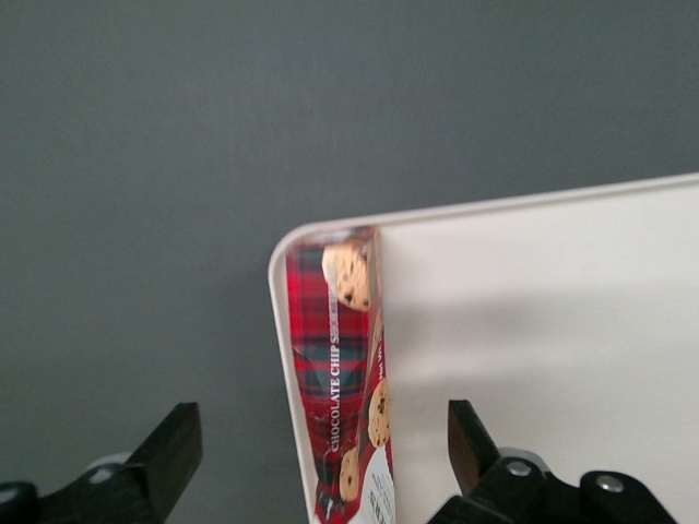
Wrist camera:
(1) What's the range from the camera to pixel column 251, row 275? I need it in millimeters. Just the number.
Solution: 279
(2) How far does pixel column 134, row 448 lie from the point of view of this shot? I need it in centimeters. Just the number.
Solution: 29.9
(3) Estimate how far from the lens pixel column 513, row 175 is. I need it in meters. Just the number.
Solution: 0.262
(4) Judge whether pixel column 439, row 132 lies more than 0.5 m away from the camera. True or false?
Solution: False
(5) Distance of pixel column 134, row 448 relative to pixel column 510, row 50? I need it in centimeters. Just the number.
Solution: 36.3
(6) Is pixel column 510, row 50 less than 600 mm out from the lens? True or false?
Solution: True
